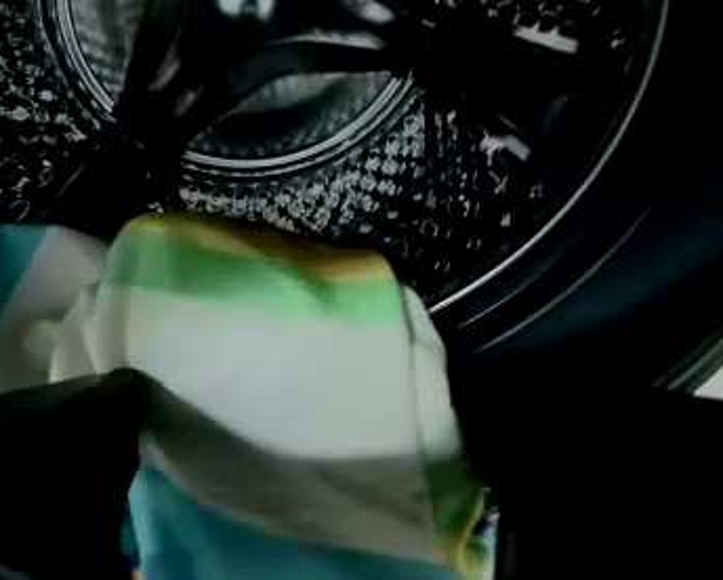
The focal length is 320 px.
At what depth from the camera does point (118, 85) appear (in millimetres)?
278

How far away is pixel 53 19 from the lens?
179mm

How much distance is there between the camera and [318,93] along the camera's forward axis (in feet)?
1.20

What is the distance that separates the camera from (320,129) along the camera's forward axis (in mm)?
401

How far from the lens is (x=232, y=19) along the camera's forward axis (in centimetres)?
27.0

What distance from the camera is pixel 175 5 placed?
9.29 inches

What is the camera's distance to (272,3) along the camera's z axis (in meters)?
0.27

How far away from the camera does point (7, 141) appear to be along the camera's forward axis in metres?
0.17

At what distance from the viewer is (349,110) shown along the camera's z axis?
39.1 cm
